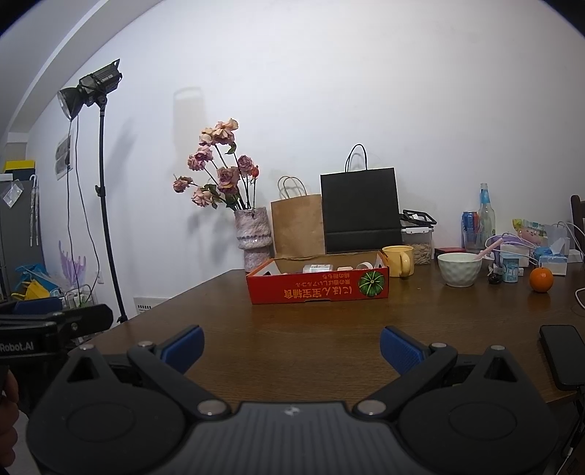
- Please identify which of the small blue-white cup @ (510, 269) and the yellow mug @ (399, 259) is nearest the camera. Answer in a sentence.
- The small blue-white cup sits closer.
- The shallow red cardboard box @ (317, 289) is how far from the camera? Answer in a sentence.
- Its depth is about 61.1 cm.
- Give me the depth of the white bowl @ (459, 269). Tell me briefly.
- Close to 54.9 cm.
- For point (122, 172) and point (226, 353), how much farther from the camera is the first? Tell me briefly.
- Looks like 88.2 cm.
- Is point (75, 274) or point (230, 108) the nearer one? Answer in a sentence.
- The nearer one is point (230, 108).
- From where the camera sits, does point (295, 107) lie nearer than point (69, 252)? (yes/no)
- yes
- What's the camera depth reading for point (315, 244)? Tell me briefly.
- Roughly 96.0 cm.
